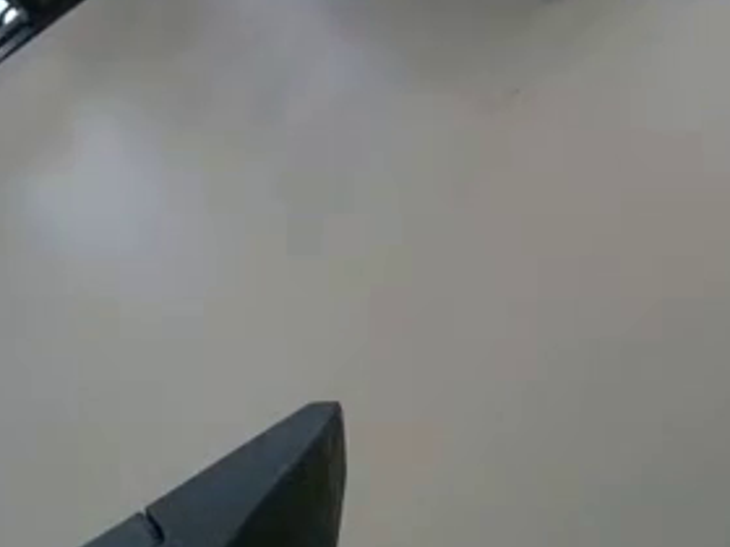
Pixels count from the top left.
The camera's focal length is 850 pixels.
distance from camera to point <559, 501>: 18.1 cm.
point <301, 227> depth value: 31.0 cm.
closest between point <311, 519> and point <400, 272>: Point <311, 519>.
